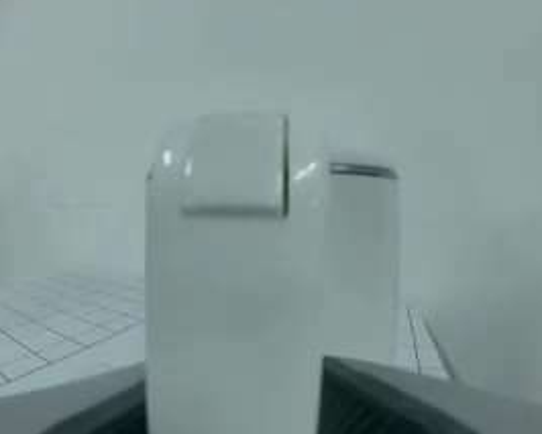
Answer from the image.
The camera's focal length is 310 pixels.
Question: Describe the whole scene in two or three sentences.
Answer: A glossy white object with rounded top corners and a squarish panel near its top stands in the middle, between the gripper's fingers at the bottom of the view. Another pale, upright object with a dark line near its top is partly hidden behind it on the right. Behind them are a white surface marked with dark grid lines and a plain pale wall.

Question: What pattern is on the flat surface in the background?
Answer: Grid of thin dark lines

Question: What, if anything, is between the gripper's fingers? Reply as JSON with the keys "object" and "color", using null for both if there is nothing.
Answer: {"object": "smooth, glossy item with rounded top corners and a squarish panel", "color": "white"}

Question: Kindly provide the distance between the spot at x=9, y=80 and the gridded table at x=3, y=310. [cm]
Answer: around 107.3 cm

